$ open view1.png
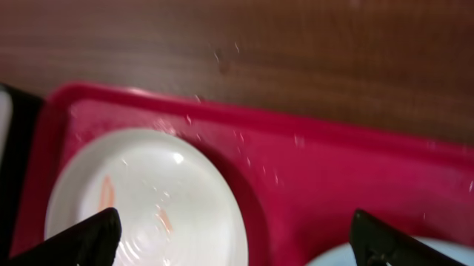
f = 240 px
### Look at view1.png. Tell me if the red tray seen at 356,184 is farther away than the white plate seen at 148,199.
No.

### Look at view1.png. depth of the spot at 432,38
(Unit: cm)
17.2 centimeters.

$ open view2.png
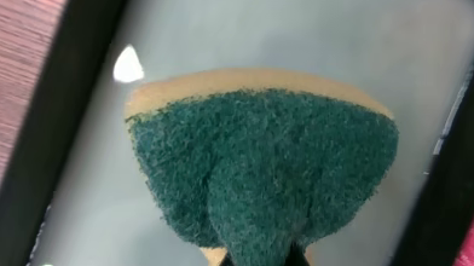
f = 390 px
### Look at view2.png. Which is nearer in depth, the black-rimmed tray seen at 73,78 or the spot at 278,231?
The spot at 278,231.

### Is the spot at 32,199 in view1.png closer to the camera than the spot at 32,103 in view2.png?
No.

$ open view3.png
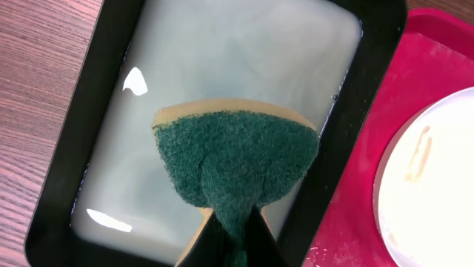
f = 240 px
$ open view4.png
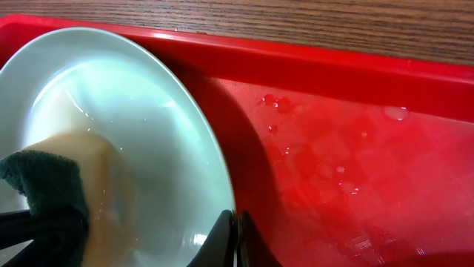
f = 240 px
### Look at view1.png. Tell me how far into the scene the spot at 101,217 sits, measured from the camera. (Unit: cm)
8.3 centimeters.

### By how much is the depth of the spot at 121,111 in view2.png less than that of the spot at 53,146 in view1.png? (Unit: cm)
4.2 centimeters.

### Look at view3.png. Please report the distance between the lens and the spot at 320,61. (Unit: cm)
19.8 centimeters.

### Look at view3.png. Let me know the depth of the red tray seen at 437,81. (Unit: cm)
21.0 centimeters.

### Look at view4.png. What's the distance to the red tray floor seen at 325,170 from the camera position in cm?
10.2 centimeters.

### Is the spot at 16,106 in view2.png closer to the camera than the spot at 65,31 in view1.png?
Yes.

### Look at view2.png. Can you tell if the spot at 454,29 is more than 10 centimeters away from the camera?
Yes.

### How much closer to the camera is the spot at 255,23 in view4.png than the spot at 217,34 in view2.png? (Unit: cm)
8.2 centimeters.

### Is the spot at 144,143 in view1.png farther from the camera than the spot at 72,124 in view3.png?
Yes.

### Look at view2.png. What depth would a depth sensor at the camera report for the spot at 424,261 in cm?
17.5 centimeters.

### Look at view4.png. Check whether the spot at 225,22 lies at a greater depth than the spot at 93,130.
No.

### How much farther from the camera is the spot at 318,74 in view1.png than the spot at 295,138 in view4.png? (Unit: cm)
8.3 centimeters.

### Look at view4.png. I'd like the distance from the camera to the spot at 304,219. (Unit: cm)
10.6 centimeters.

